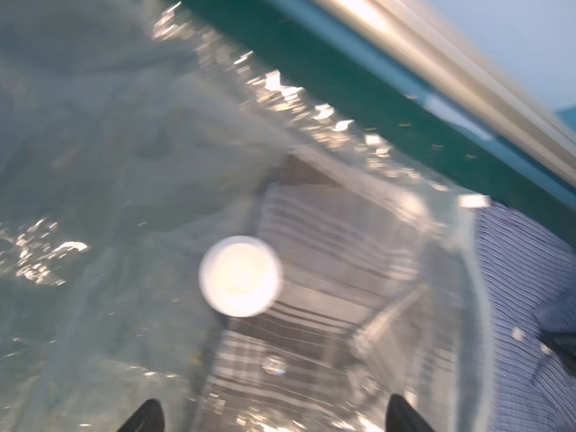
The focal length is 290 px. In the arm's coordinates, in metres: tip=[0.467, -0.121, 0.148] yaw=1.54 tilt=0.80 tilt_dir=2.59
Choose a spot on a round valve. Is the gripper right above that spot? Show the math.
Round valve: pixel (240, 276)
Going straight down, the gripper lands at: (195, 329)
Gap right in the picture ≈ 0.031 m
Gap up in the picture ≈ 0.034 m
Picture right, in the arm's axes = (cos(yaw), sin(yaw)) = (cos(1.54), sin(1.54)) = (0.031, 1.000)
Picture up, in the arm's axes = (-sin(yaw), cos(yaw)) = (-1.000, 0.031)
Move = gap right × picture right + gap up × picture up = 0.031 × (0.031, 1.000) + 0.034 × (-1.000, 0.031) = (-0.033, 0.032) m
Target = tip + move = (0.467, -0.121) + (-0.033, 0.032) = (0.434, -0.089) m
Length of the move = √((-0.033)² + 0.032²) = 0.046 m
Lined up (within 0.02 m)? 0.046 ≥ 0.02, so no
